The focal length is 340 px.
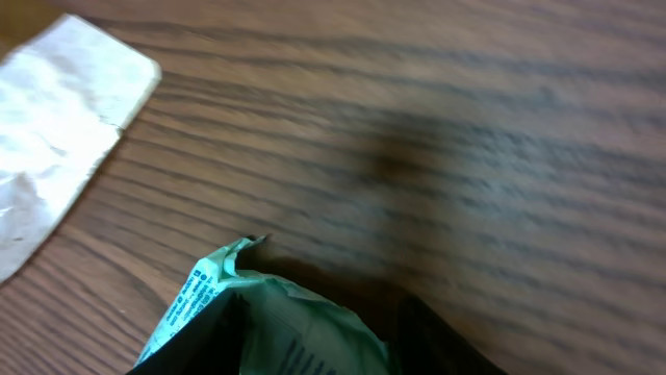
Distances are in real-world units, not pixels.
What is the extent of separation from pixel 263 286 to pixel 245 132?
53 millimetres

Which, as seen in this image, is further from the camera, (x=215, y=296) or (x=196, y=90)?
(x=196, y=90)

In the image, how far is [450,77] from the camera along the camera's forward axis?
101mm

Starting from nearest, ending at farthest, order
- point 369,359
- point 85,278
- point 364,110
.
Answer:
point 369,359 → point 364,110 → point 85,278

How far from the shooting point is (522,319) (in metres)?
0.10

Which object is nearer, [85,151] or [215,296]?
[215,296]

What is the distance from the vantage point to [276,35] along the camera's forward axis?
11.4cm

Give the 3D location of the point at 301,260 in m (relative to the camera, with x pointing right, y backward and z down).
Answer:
(-0.009, -0.110, 0.024)

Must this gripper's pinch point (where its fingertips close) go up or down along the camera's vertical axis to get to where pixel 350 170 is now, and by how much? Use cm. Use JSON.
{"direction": "up", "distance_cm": 4.0}

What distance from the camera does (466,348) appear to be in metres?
0.06

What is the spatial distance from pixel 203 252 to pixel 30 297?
0.08m

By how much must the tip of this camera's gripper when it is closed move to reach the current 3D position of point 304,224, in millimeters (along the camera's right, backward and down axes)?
(-8, -16, -22)

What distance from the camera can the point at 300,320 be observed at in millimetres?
85

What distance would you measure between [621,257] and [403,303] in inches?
2.38

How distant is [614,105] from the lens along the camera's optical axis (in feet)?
0.30

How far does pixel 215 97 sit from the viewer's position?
11.9 cm

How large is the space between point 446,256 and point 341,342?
1.57 inches

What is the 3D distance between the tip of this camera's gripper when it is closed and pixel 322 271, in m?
0.02

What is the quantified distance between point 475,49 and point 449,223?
52 mm

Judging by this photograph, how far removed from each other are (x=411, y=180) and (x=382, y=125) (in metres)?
0.02

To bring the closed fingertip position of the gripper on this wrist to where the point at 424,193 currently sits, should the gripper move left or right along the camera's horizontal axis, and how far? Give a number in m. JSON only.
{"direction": "right", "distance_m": 0.029}

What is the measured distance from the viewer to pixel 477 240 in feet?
0.32

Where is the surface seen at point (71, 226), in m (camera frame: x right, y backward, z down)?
(-0.102, -0.132, 0.016)

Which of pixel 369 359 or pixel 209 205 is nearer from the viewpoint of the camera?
pixel 369 359

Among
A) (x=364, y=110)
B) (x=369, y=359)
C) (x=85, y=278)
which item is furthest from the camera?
(x=85, y=278)

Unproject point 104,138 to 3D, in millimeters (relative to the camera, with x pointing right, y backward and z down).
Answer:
(-82, -122, -17)

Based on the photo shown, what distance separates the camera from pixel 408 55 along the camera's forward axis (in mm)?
104
